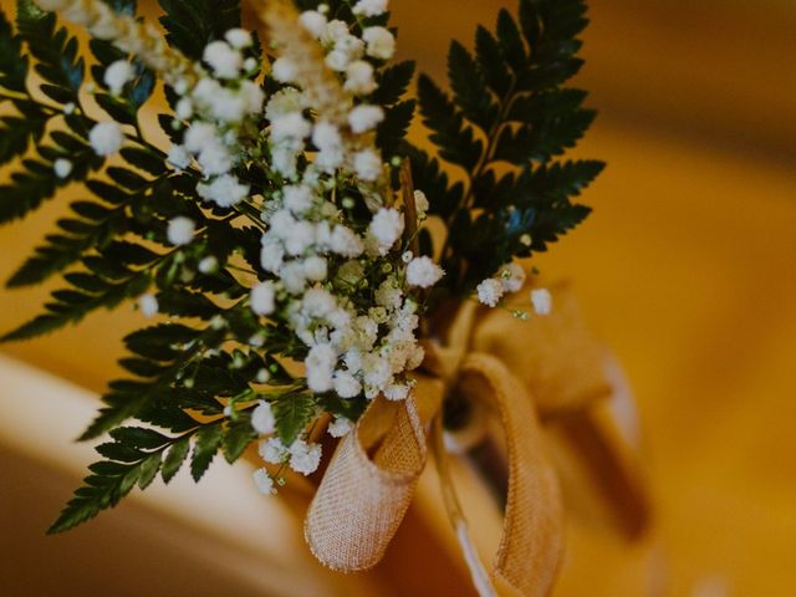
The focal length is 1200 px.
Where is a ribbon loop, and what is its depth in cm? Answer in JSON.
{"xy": [367, 488], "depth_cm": 21.8}
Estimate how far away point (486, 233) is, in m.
0.251
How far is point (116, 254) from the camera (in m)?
0.209
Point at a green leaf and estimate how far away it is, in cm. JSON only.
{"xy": [448, 126], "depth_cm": 25.2}
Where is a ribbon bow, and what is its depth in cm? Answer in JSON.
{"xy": [521, 408], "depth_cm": 26.7}
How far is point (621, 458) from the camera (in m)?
0.342
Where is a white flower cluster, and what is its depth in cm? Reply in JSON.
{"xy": [218, 117], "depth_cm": 19.6}
